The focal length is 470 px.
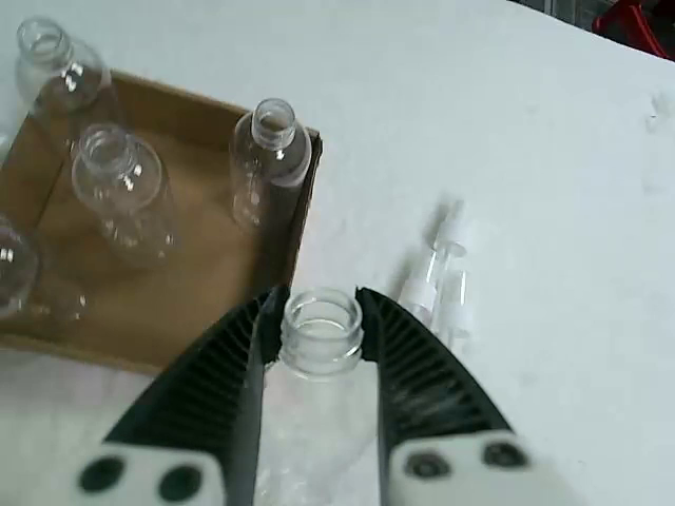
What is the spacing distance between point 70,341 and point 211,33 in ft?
0.844

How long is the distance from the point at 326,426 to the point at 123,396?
124mm

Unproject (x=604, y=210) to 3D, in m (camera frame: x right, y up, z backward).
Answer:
(0.224, 0.038, -0.415)

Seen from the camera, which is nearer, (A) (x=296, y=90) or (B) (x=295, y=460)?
(B) (x=295, y=460)

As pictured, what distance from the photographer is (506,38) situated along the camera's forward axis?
469mm

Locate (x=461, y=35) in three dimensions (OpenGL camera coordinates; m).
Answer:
(0.110, 0.209, -0.457)

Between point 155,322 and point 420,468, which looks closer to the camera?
point 420,468

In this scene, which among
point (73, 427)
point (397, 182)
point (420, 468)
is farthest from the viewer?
point (397, 182)

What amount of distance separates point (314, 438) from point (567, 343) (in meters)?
0.199

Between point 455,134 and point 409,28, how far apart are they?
118mm

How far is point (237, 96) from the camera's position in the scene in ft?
1.213

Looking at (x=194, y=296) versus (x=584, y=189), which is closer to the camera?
(x=194, y=296)

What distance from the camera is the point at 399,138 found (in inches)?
15.41

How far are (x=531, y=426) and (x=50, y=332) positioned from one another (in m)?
0.317

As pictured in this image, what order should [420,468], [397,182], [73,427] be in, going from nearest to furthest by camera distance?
1. [420,468]
2. [73,427]
3. [397,182]

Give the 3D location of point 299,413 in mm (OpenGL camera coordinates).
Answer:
(-30, -101, -300)

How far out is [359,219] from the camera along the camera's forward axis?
0.353 metres

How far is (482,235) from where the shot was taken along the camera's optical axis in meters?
0.375

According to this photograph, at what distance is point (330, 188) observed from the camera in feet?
1.175

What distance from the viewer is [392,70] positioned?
0.419 metres

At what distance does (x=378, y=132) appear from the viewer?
38.9cm

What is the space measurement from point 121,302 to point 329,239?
0.143 metres

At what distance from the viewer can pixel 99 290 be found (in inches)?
12.16
